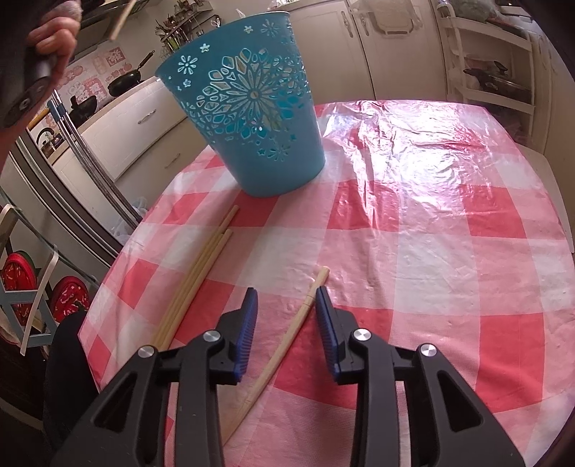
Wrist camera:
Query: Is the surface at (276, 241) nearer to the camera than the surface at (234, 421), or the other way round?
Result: the surface at (234, 421)
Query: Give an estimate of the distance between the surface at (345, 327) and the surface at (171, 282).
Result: 17cm
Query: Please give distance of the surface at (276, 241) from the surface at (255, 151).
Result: 8cm
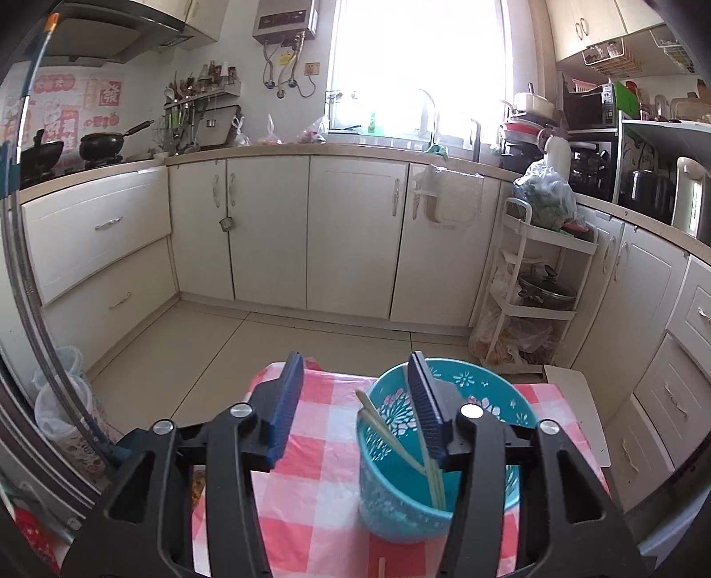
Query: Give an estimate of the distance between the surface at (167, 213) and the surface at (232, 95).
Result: 86cm
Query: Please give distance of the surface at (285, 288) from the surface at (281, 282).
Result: 3cm
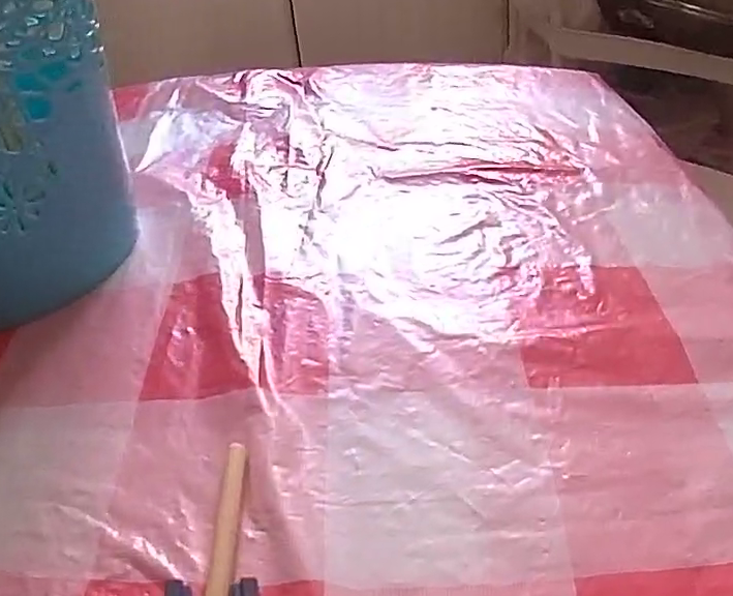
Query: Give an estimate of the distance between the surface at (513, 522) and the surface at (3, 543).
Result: 12cm
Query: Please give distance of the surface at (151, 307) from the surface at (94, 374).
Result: 3cm
